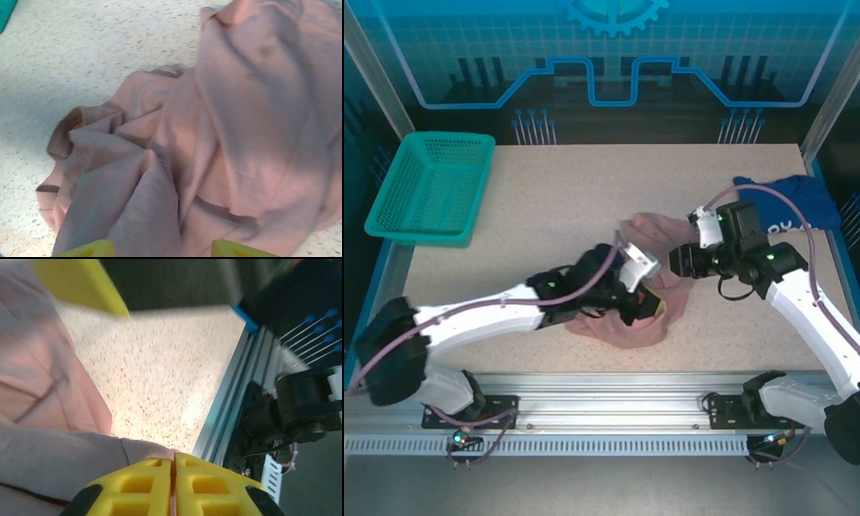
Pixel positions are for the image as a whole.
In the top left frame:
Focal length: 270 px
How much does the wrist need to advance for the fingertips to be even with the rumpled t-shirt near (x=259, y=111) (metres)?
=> Around 0.154 metres forward.
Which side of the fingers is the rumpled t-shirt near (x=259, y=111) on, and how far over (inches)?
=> I'd say 3.4 inches to the right.
